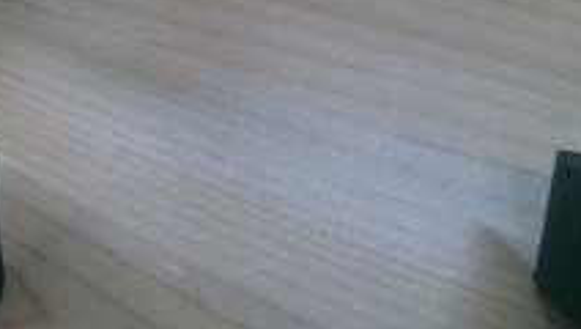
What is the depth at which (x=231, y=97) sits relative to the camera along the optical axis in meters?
0.114

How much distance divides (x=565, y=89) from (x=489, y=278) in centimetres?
4.3

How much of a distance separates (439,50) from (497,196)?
32 millimetres

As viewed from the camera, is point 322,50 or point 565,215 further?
point 322,50

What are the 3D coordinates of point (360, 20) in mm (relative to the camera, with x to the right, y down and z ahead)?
(14, -30, 125)

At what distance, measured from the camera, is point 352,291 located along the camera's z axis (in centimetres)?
10.1

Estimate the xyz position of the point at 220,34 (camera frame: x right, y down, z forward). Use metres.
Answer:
(-0.014, -0.027, 0.119)

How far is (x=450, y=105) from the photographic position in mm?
119

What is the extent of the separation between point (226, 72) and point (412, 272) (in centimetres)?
5.0

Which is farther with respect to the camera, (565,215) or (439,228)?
(439,228)

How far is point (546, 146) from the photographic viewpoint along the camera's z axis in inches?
4.63

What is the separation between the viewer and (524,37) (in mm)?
128

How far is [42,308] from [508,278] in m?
0.077

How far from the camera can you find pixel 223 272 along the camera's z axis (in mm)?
100

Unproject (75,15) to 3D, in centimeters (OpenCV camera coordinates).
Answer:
(-4.5, -3.1, 11.7)

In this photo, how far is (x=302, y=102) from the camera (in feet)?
0.378

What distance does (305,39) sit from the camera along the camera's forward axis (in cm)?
12.1

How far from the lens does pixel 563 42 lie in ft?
0.421

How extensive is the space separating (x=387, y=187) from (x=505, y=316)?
2.8 cm

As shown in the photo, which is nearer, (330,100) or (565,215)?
(565,215)

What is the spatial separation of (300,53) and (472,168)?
0.039 meters
